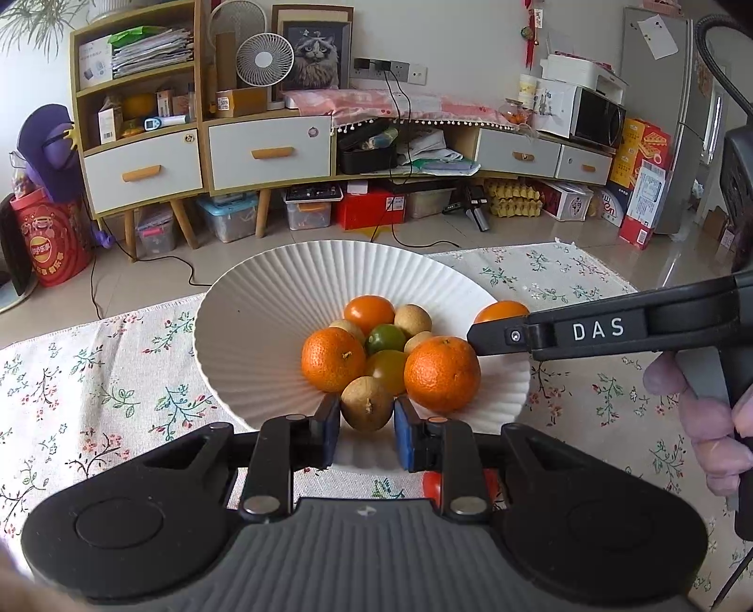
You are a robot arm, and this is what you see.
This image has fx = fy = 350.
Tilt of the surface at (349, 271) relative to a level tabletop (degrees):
26 degrees
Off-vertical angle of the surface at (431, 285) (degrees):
65 degrees
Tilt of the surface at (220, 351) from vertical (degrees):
54 degrees
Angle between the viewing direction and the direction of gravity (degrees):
53 degrees
